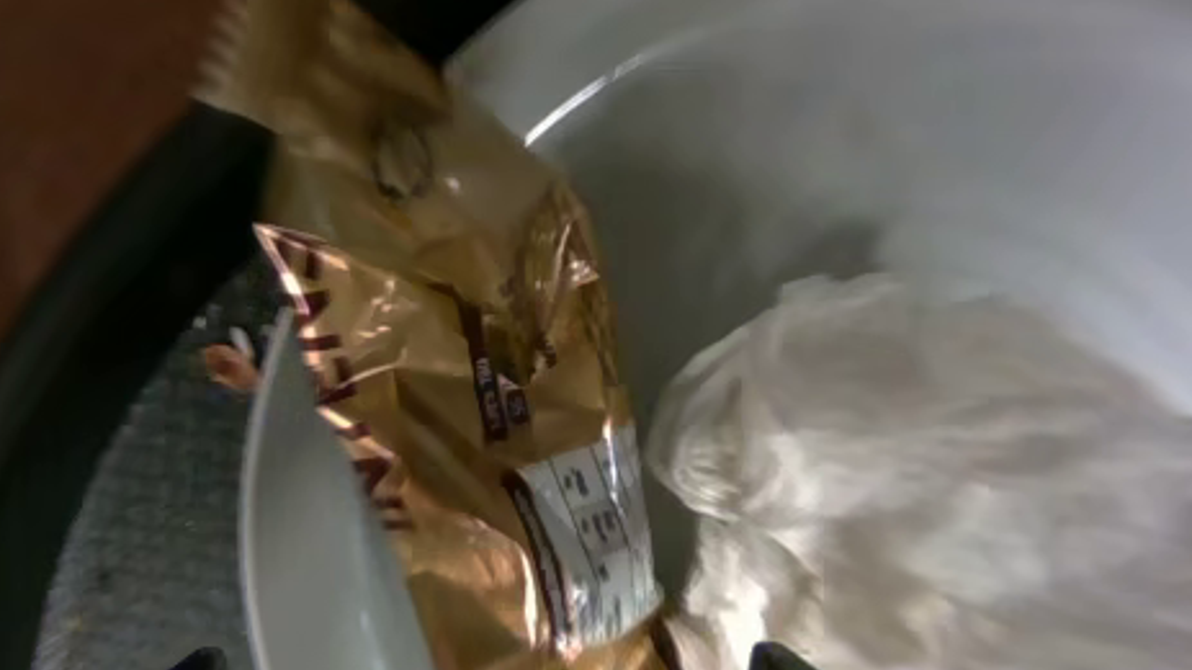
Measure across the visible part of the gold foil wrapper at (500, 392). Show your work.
Real size ≈ 3.7 cm
Edge pixels: (348, 453), (614, 348)
Size in pixels = √((614 − 348)² + (453 − 348)²) = 286 px
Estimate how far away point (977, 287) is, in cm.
12.6
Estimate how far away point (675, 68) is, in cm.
12.1
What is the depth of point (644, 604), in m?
0.116
